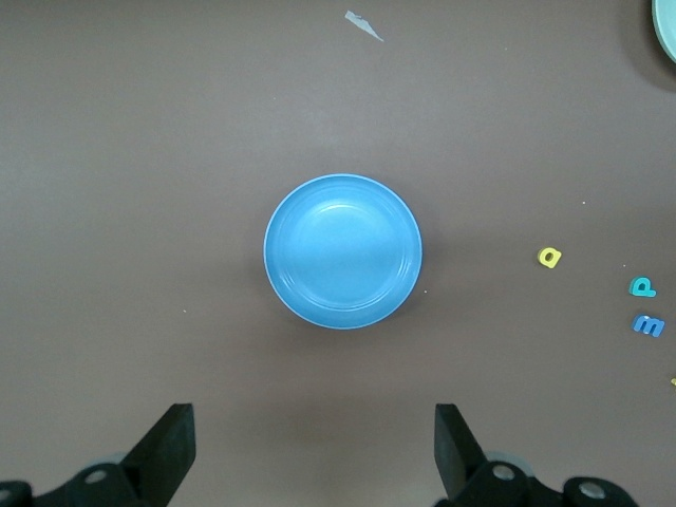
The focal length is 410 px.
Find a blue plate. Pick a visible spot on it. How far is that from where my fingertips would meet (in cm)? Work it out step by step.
Where the fingertips would meet: pixel (315, 412), depth ≈ 16.4 cm
Blue plate: pixel (343, 245), depth ≈ 53.1 cm
Forward = object depth - fingertip depth = 53.1 - 16.4 = 36.7 cm
Right of the fingertips ≈ 1.4 cm
Down from the fingertips ≈ -7.8 cm
Distance = √(forward² + right² + down²) = √(36.7² + 1.4² + (-7.8)²) = 37.5 cm
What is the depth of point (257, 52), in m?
0.494
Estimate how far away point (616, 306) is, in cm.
54.5
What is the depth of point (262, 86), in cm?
50.1
